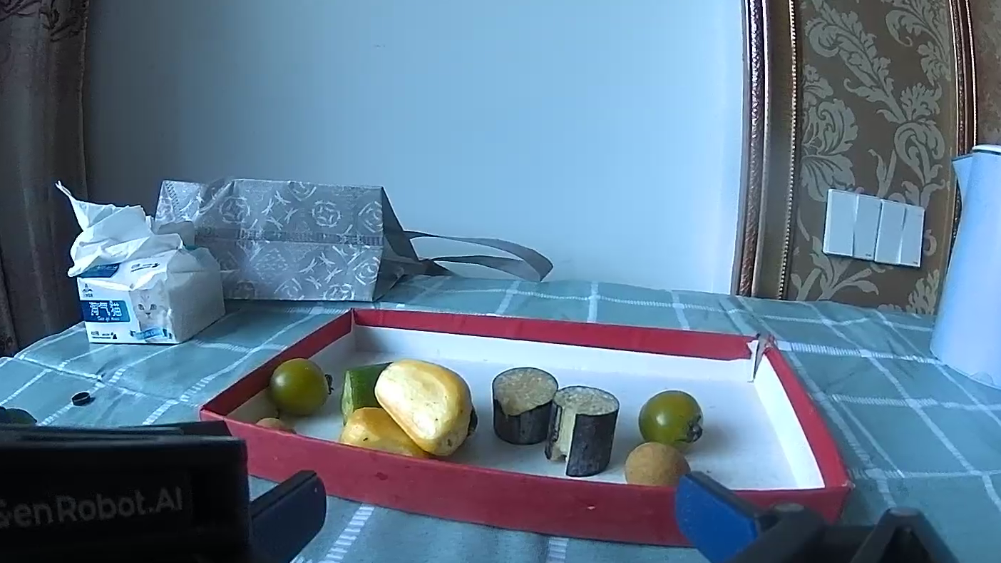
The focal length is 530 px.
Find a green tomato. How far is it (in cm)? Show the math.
Position in the image: (299, 386)
Edges: (292, 358), (303, 417)
Size in the image = √((303 - 292)² + (417 - 358)²) = 60 px
Physical size ≈ 3.6 cm
Depth = focal length × physical size / size in the image = 530 × 3.6 / 60 = 31.8 cm
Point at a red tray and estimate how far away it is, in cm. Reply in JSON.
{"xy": [520, 502], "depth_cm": 21.1}
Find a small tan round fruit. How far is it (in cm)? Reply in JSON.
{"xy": [655, 464], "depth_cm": 22.8}
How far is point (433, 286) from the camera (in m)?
0.600
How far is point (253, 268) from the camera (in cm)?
51.7
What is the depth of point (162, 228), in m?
0.436
